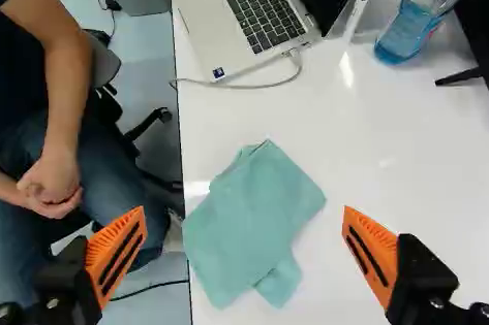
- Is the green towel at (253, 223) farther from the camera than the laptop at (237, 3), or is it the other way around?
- I'd go with the laptop.
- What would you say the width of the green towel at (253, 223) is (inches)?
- Around 6.4 inches across.
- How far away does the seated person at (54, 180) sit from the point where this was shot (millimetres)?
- Depth: 455 millimetres.
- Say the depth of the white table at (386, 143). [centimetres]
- The white table at (386, 143) sits about 40.0 centimetres away.
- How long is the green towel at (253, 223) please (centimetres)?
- I'd put the green towel at (253, 223) at 23.0 centimetres.
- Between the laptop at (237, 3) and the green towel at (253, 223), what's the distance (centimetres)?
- Just about 41.9 centimetres.
